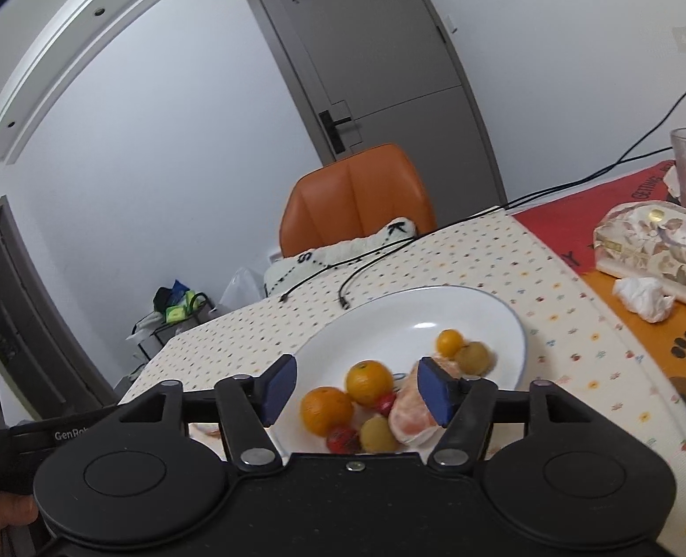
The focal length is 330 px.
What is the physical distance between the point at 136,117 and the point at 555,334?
218.2cm

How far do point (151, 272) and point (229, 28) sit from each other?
5.218 feet

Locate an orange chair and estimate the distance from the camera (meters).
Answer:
[355,199], 0.923 meters

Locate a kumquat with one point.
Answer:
[450,342]

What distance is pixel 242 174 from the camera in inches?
66.15

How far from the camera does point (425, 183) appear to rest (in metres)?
1.65

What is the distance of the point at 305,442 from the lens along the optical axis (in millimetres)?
221

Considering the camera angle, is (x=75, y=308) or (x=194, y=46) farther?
(x=75, y=308)

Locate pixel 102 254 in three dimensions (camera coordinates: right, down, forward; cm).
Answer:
(-172.4, -17.9, 190.0)

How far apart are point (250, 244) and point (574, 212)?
1.69m

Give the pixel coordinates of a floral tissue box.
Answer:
(650, 244)

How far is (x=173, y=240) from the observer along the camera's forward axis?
6.054ft

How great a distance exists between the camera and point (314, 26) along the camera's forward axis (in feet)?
4.35

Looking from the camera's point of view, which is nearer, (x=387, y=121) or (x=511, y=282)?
(x=511, y=282)

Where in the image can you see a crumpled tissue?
(644, 297)

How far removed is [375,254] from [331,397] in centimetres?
36.7

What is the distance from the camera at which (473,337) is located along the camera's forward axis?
0.844 ft

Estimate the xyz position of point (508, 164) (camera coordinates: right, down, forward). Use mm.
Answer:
(808, -565, 1410)

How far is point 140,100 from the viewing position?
148.5 centimetres

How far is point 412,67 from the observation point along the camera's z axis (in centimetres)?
139.7

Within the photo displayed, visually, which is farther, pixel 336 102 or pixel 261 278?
pixel 261 278
